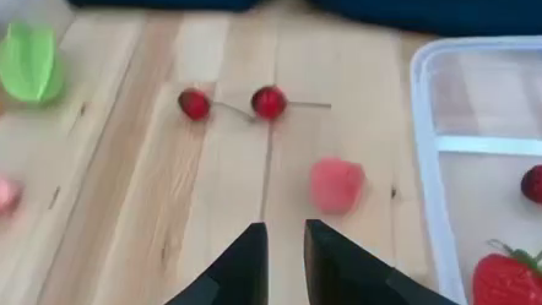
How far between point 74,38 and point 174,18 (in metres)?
0.095

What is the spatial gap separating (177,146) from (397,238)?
15.3 cm

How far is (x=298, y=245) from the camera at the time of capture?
8.75 inches

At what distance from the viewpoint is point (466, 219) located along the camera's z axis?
0.225 m

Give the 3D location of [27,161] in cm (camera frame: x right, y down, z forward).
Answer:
(-17.5, 0.6, 27.4)

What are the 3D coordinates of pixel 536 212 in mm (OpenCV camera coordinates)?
(146, 33, 225)

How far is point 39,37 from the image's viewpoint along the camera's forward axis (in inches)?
11.99

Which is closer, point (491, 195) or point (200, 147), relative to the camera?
point (491, 195)

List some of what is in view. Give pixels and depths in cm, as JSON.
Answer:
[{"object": "pink berry", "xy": [337, 184], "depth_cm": 22.3}]

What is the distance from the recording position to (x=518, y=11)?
0.316m

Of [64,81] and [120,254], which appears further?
[64,81]

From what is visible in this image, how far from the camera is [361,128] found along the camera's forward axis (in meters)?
0.271

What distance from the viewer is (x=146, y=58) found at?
1.092 feet

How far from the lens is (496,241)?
0.710 ft

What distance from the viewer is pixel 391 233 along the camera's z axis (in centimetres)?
22.4

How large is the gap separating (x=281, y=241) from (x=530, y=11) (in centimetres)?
26.2

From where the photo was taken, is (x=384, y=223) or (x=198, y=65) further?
(x=198, y=65)
